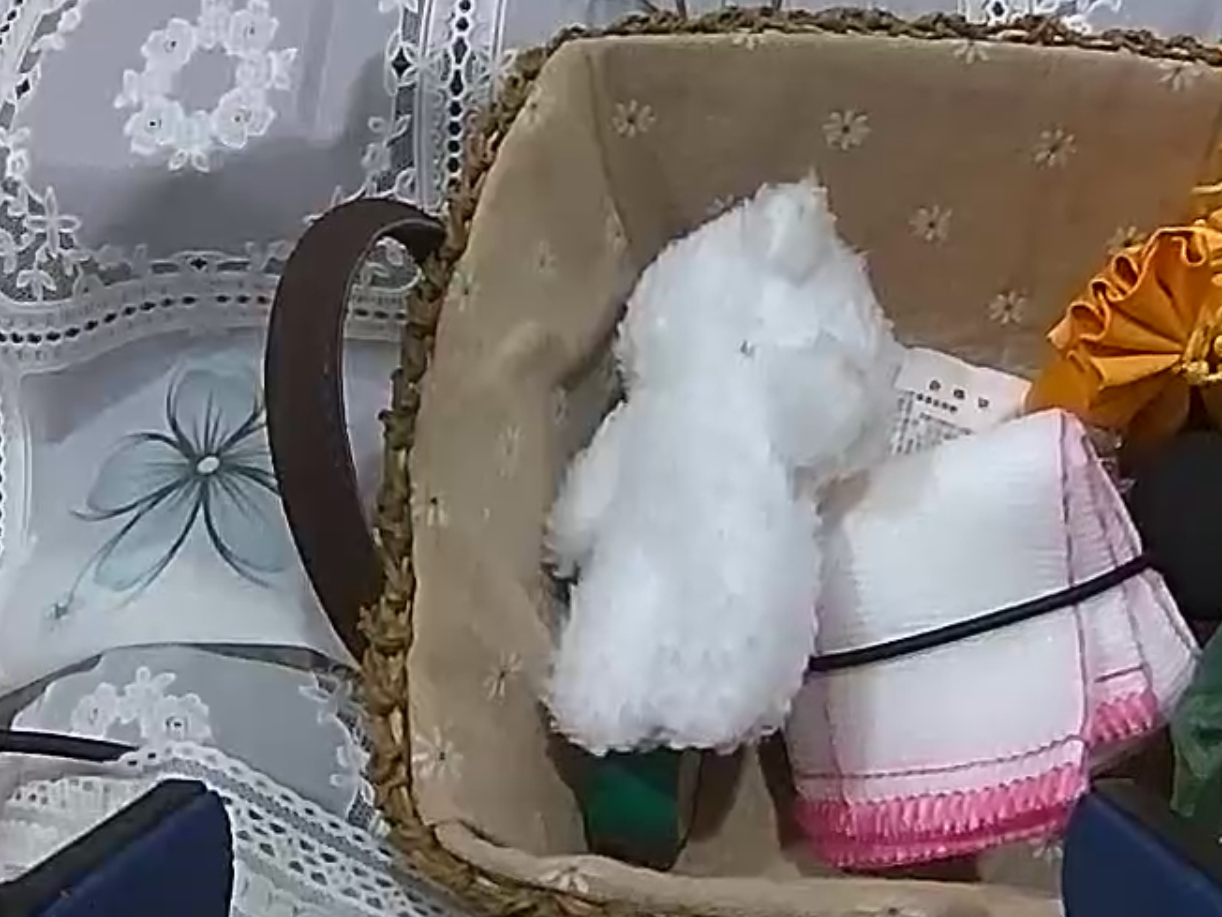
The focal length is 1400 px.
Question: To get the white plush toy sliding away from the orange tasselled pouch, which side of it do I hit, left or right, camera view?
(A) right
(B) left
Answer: A

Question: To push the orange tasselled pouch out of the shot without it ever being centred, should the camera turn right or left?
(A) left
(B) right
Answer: A

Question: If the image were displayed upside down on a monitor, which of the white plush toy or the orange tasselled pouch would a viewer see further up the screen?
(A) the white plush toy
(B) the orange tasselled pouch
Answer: A

